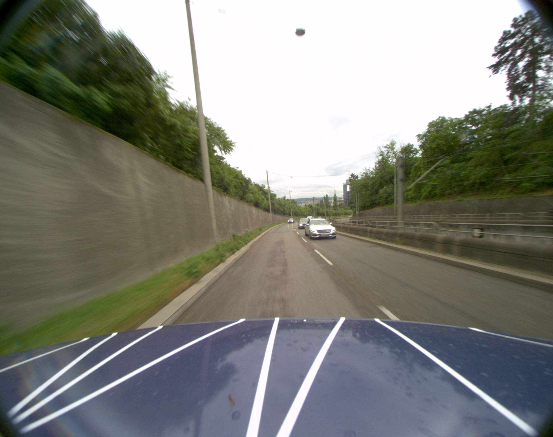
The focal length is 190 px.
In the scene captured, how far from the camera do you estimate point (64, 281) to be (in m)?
2.92

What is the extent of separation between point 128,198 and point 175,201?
1.98 meters

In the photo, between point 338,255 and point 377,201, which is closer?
point 338,255

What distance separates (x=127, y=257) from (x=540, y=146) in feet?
114

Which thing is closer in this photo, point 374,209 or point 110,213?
point 110,213

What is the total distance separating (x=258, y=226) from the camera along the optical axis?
983 inches

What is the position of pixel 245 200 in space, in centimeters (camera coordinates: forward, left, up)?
(2646, 432, 281)

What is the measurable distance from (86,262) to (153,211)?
2.20 m

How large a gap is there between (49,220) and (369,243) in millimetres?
11507

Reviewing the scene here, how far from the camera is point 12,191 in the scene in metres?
2.52

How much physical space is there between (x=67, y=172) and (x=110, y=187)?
81 cm

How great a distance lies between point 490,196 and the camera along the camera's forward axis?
2248 cm

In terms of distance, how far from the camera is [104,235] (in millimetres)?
3702

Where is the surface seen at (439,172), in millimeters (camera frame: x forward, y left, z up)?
(29460, -24609, 7353)

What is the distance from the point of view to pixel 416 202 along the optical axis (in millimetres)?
36489

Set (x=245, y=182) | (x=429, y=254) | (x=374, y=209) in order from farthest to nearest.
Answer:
1. (x=374, y=209)
2. (x=245, y=182)
3. (x=429, y=254)

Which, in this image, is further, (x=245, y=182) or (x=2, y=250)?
(x=245, y=182)

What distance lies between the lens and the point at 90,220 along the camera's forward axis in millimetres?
3489

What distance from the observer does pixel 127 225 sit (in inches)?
171

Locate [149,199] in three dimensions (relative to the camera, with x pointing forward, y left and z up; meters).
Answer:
(5.17, 3.42, 0.56)

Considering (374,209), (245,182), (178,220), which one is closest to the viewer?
(178,220)

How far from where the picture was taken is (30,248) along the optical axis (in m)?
2.60

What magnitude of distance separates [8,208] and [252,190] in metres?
29.0
